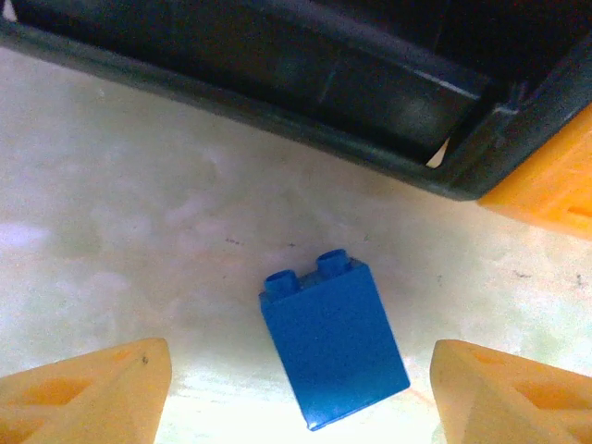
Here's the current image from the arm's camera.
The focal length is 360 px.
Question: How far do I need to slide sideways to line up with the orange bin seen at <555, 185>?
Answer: 5.4 cm right

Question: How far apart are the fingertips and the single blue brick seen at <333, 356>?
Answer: 1.2 cm

